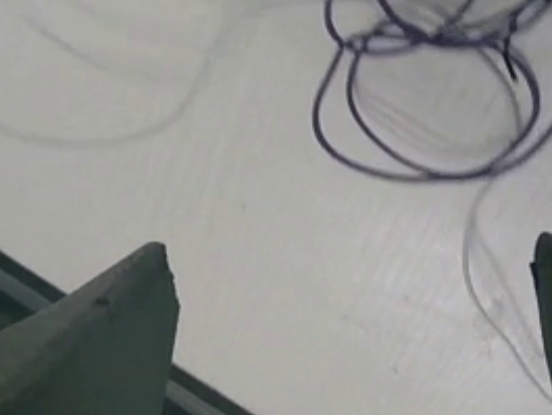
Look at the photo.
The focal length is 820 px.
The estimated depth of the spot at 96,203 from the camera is 33.2 cm.
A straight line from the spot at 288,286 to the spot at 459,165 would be 9.0 cm long.
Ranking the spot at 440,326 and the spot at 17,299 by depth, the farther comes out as the spot at 17,299.
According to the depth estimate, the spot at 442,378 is 29.8 cm from the camera.
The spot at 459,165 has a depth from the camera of 24.9 cm.
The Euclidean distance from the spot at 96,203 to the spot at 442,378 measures 15.1 cm.
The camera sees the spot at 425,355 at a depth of 29.6 cm.
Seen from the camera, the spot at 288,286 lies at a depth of 30.9 cm.
